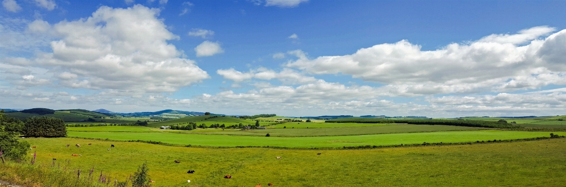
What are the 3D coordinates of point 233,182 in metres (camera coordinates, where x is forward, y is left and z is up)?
(32.12, 5.63, -10.19)

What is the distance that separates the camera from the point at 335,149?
2427 inches

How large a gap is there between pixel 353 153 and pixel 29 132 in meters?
89.1

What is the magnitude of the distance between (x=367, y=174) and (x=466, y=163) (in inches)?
645

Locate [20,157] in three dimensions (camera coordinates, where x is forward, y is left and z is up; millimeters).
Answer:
(32594, 30473, -7455)

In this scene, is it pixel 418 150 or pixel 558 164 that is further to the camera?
pixel 418 150

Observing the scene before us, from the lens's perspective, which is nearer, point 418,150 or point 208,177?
point 208,177

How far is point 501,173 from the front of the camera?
106 ft

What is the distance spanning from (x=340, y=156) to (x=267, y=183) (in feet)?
77.0

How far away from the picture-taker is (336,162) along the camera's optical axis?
148 ft

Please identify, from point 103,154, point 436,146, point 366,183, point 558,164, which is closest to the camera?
point 366,183

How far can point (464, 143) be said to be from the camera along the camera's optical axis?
226 ft

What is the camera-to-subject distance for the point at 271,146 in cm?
6650

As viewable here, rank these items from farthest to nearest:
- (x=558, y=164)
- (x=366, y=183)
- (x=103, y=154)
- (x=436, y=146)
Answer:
1. (x=436, y=146)
2. (x=103, y=154)
3. (x=558, y=164)
4. (x=366, y=183)

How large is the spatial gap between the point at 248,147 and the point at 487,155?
46.2 metres

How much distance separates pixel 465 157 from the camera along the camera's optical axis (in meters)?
46.5

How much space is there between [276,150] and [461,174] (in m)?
35.7

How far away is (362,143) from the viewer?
233ft

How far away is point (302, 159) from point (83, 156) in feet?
121

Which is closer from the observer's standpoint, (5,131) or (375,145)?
(5,131)

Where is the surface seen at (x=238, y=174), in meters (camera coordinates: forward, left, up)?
(36.56, 5.80, -10.50)

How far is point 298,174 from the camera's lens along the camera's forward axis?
36.5m

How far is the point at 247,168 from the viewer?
132 feet
